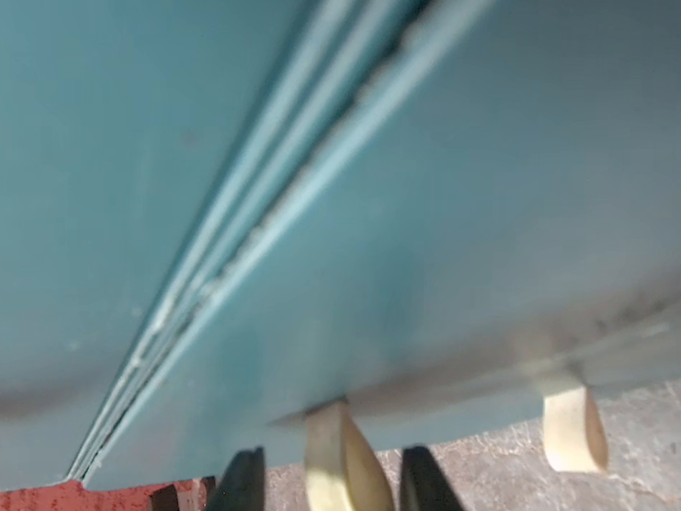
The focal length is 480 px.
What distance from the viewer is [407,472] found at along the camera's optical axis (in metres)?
0.091

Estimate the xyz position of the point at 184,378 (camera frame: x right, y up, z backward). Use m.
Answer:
(-0.024, -0.017, -0.075)

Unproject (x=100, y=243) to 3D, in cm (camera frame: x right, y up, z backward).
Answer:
(-2.2, 0.1, -4.3)

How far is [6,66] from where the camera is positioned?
3.0 centimetres

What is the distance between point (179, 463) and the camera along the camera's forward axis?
0.424 feet

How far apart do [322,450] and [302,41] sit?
0.270ft

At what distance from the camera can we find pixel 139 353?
6.6cm

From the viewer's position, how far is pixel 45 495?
56.4cm

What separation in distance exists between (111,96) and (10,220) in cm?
1.5

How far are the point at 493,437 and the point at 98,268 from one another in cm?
19.3

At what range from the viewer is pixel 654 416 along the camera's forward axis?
15.4 cm

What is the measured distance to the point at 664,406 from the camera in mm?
151

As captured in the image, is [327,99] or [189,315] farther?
[189,315]

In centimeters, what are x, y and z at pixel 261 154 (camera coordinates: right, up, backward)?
(-0.7, 0.8, -3.9)

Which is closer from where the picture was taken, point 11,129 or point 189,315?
point 11,129

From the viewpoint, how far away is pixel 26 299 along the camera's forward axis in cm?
4.8

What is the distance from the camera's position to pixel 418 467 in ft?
0.299

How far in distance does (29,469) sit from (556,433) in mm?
129

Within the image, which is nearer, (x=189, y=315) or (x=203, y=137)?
(x=203, y=137)

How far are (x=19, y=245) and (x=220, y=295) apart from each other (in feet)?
0.067

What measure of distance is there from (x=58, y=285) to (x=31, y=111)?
0.067ft
